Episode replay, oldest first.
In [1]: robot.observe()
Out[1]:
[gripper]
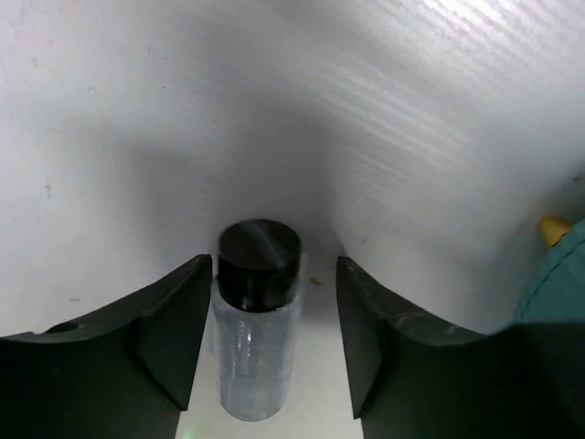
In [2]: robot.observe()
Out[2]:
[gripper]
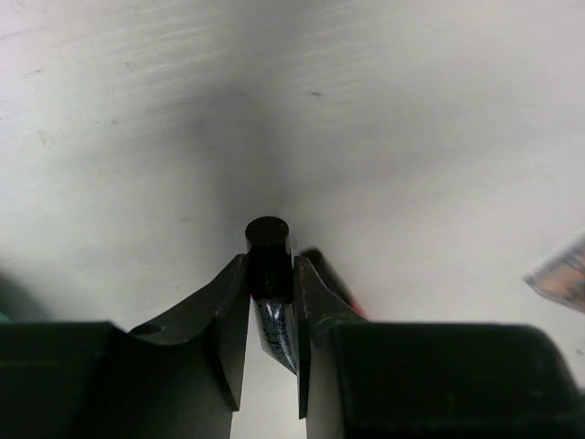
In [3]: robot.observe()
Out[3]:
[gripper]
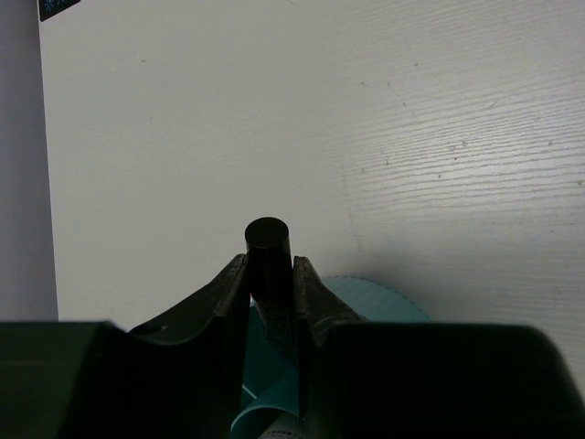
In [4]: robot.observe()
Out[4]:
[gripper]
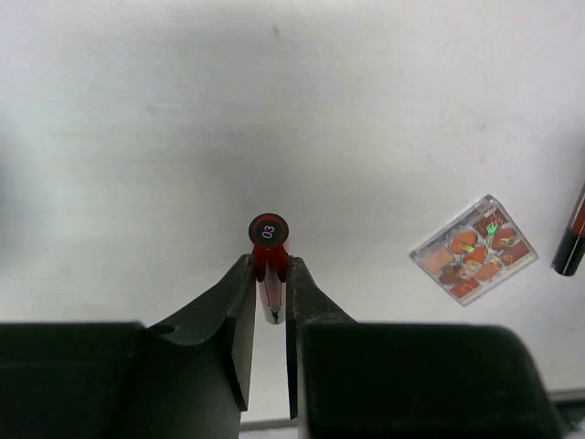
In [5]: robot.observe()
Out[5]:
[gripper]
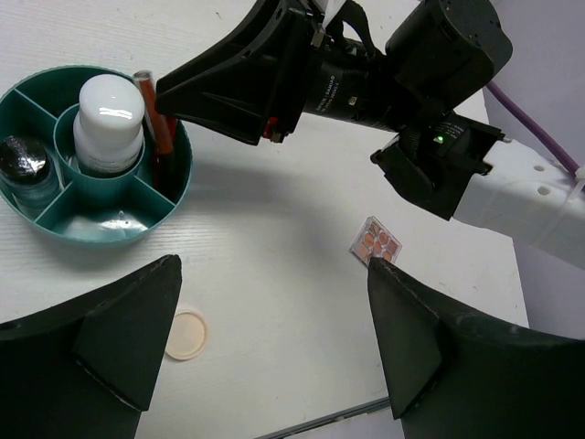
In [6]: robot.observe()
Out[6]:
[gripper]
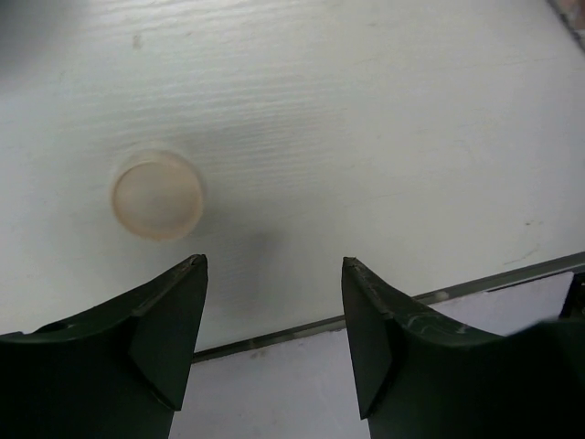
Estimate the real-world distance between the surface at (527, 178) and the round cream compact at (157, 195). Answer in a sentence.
The distance of the surface at (527, 178) from the round cream compact at (157, 195) is about 25.9cm.

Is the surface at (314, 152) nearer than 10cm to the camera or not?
no

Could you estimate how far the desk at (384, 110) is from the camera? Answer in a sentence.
From the viewpoint of this photo, the desk at (384, 110) is 21.6cm away.

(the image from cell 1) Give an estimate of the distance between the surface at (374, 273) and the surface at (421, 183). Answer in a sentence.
Measured point to point, the surface at (374, 273) and the surface at (421, 183) are 4.4cm apart.

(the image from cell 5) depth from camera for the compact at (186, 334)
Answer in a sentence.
From the lens, the compact at (186, 334) is about 37.3cm away.

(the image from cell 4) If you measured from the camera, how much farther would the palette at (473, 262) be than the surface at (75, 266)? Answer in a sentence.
The depth of the palette at (473, 262) exceeds that of the surface at (75, 266) by 3.7cm.

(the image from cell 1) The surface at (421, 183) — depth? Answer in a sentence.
Judging by eye, the surface at (421, 183) is 12.6cm from the camera.

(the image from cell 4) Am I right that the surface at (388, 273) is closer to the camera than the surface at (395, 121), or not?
no

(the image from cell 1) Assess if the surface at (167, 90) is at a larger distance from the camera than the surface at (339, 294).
no

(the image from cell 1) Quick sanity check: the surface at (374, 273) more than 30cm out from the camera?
no

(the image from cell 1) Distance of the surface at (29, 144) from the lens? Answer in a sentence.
From where the picture was taken, the surface at (29, 144) is about 13.2cm away.

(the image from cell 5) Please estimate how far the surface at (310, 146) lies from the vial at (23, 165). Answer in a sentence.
The vial at (23, 165) lies at a distance from the surface at (310, 146) of about 34.9cm.

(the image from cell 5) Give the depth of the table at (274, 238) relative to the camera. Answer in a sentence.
Along the camera's viewing axis, the table at (274, 238) is 45.4cm out.

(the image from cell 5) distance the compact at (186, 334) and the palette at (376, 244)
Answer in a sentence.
The palette at (376, 244) lies at a distance from the compact at (186, 334) of about 29.6cm.

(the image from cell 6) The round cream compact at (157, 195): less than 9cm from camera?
no

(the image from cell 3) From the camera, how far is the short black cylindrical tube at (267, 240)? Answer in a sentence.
From the lens, the short black cylindrical tube at (267, 240) is about 12.7cm away.

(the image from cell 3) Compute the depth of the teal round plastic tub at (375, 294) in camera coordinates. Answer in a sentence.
The teal round plastic tub at (375, 294) sits 22.9cm from the camera.

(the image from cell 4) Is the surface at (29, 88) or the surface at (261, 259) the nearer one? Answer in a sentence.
Comparing how far the surface at (29, 88) and the surface at (261, 259) are from the camera, the nearer is the surface at (261, 259).

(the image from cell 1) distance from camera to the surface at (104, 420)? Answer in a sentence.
Measured from the camera, the surface at (104, 420) is 6.8cm away.

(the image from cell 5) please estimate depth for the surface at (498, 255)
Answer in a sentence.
The estimated depth of the surface at (498, 255) from the camera is 67.6cm.

